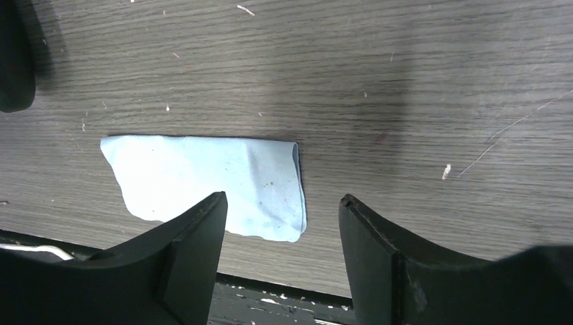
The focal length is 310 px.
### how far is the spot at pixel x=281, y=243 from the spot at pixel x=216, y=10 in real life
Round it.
roughly 0.14 metres

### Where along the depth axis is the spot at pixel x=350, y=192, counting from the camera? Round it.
roughly 0.17 metres

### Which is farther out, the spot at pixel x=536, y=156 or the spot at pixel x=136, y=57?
the spot at pixel x=136, y=57

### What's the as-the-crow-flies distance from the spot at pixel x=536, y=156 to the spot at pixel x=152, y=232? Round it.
roughly 0.16 metres

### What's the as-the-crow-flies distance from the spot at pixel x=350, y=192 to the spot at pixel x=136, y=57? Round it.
roughly 0.14 metres

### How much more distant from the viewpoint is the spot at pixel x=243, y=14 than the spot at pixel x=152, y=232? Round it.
roughly 0.05 metres

